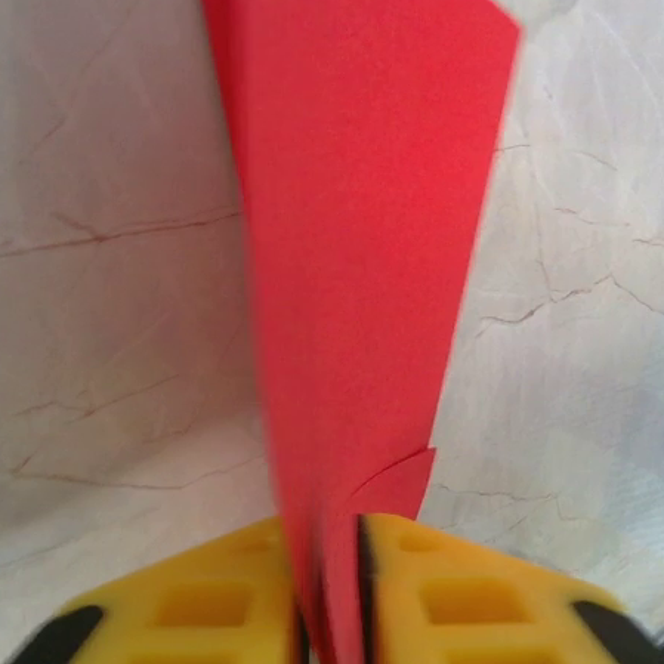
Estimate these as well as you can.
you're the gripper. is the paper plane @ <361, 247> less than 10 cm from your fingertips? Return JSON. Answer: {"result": true}
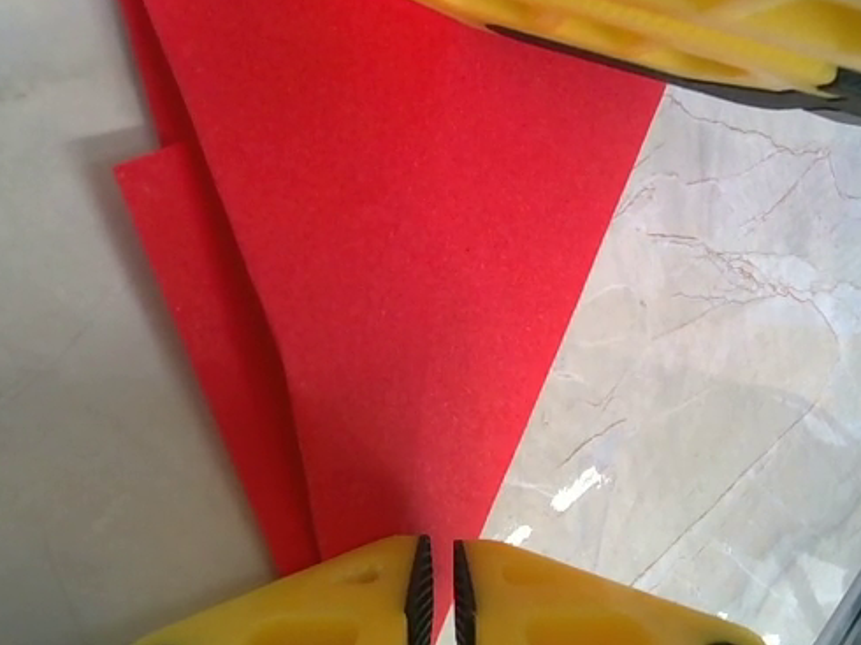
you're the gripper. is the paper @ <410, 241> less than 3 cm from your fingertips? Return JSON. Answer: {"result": false}
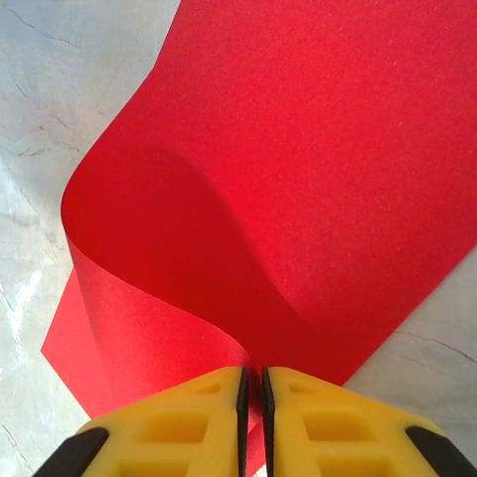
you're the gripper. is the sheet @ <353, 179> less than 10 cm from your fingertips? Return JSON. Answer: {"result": true}
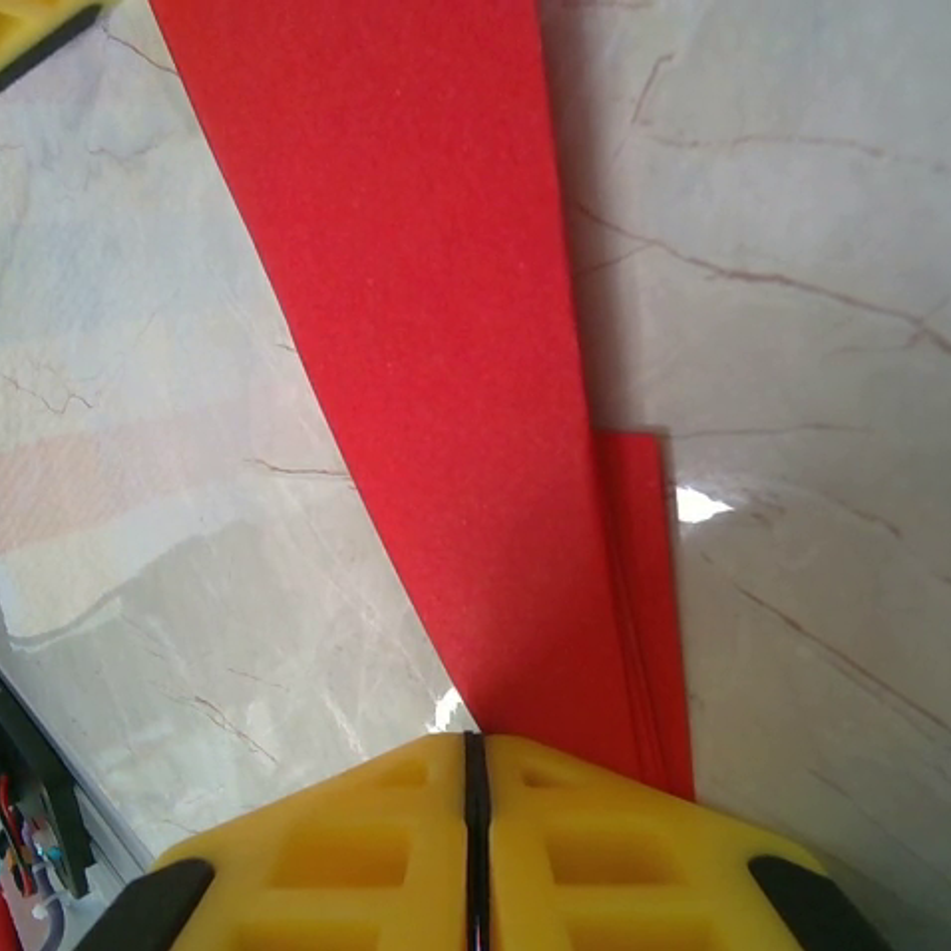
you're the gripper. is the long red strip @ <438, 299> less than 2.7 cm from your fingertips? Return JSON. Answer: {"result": false}
